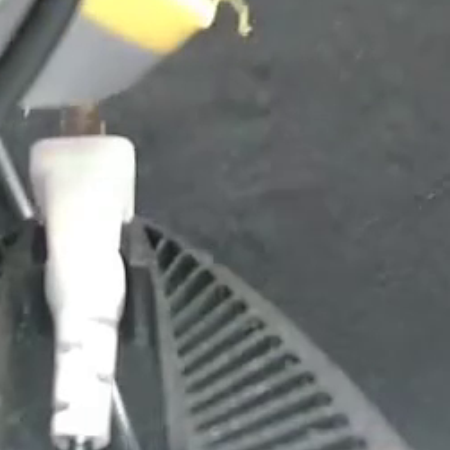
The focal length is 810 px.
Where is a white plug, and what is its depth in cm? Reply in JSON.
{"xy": [81, 192], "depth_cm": 11.2}
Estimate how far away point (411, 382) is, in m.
0.192
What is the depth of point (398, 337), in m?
0.196
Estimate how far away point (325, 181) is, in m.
0.208
